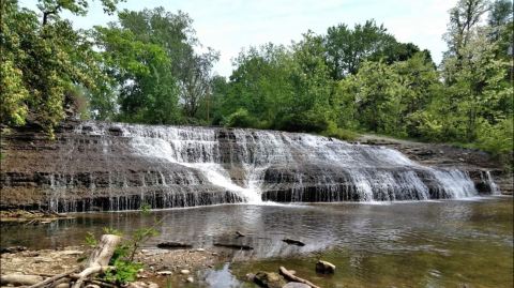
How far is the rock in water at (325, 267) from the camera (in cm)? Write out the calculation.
Endpoints: (315, 265), (335, 270)
Physical size ≈ 34.4 cm
Size in pixels = √((335 - 315)² + (270 - 265)²) = 21 px
Focal length ≈ 390 px
Distance from the camera = focal length × physical size / size in pixels = 390 × 34.4 / 21 = 638.9 cm
